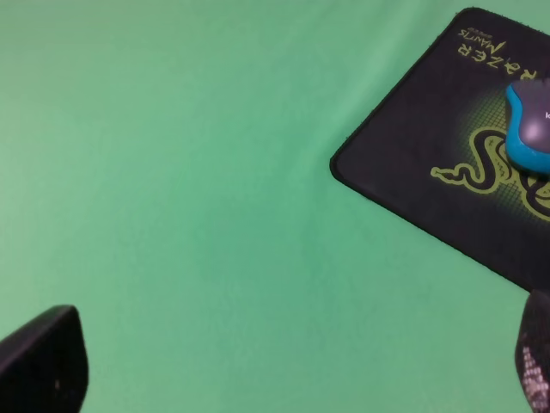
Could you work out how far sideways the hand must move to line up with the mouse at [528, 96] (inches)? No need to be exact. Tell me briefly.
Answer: Maybe 8 inches right.
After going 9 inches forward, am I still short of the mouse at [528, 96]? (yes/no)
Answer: Yes
